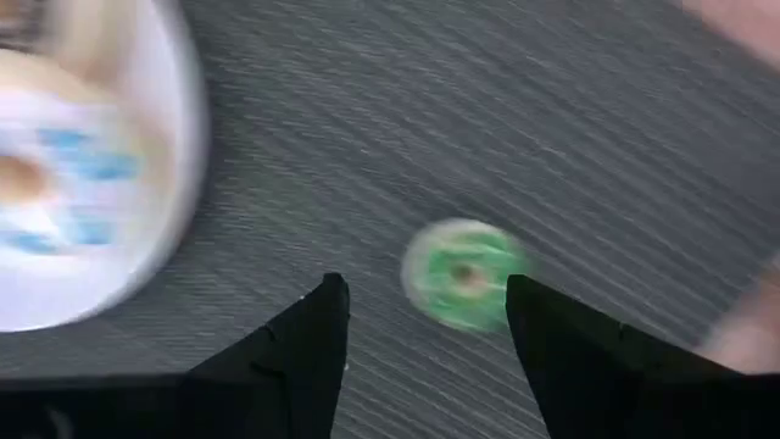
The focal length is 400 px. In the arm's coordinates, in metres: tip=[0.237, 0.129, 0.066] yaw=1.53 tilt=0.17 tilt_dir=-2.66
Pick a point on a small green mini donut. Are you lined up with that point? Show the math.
Small green mini donut: at (464, 256)
Where the gripper would land: (429, 226)
Error right in the image ≈ 0.015 m
Error up in the image ≈ -0.009 m
Image right, in the arm's axes = (cos(yaw), sin(yaw)) = (cos(1.53), sin(1.53)) = (0.041, 0.999)
Image up, in the arm's axes = (-sin(yaw), cos(yaw)) = (-0.999, 0.041)
Move = error right × image right + error up × image up = 0.015 × (0.041, 0.999) + (-0.009) × (-0.999, 0.041) = (0.010, 0.015) m
New position = tip + move = (0.237, 0.129) + (0.010, 0.015) = (0.247, 0.144) m
Distance to move = √(0.010² + 0.015²) = 0.018 m
Lined up (within 0.02 m)? 0.018 < 0.02, so yes
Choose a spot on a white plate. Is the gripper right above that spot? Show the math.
White plate: at (44, 300)
Where the gripper would land: (429, 226)
Error right in the image ≈ -0.176 m
Error up in the image ≈ -0.033 m
Image right, in the arm's axes = (cos(yaw), sin(yaw)) = (cos(1.53), sin(1.53)) = (0.041, 0.999)
Image up, in the arm's axes = (-sin(yaw), cos(yaw)) = (-0.999, 0.041)
Move = error right × image right + error up × image up = -0.176 × (0.041, 0.999) + (-0.033) × (-0.999, 0.041) = (0.026, -0.177) m
New position = tip + move = (0.237, 0.129) + (0.026, -0.177) = (0.263, -0.048) m
Distance to move = √(0.026² + (-0.177)²) = 0.179 m
Lined up (within 0.02 m)? 0.179 ≥ 0.02, so no
